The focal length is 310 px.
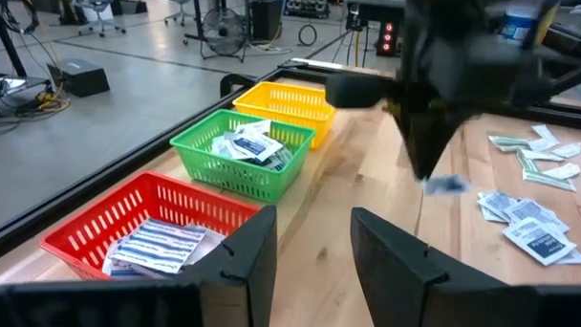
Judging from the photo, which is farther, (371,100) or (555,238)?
(555,238)

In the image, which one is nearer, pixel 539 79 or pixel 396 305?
pixel 396 305

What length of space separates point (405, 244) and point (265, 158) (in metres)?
0.291

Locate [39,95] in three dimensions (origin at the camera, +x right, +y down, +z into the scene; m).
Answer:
(-2.154, -0.586, 2.614)

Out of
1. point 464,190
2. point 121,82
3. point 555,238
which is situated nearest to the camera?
point 555,238

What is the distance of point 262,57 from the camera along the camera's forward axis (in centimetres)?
385.2

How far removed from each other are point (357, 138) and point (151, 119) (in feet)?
7.461

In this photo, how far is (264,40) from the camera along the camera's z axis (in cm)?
428.3

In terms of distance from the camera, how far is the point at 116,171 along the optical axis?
0.386 meters

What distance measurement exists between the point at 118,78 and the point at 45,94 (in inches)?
27.89

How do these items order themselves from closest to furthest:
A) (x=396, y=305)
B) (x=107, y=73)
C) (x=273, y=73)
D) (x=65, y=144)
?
1. (x=396, y=305)
2. (x=273, y=73)
3. (x=65, y=144)
4. (x=107, y=73)

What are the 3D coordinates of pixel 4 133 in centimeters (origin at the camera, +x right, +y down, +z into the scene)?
(-205.7, -21.6, 218.6)

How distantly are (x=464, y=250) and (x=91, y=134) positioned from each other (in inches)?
99.03

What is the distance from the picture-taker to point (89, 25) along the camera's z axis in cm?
467.2

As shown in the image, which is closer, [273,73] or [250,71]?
[273,73]

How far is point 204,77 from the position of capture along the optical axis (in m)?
3.291

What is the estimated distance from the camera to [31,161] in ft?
6.240

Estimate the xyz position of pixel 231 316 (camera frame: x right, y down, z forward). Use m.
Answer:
(-0.010, 0.025, 0.051)

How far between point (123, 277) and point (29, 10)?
4.254 meters

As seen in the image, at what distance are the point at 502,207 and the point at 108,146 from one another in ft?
7.399

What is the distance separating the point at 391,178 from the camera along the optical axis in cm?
42.0

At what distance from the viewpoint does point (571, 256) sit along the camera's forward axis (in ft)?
1.016

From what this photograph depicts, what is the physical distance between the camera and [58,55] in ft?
12.038
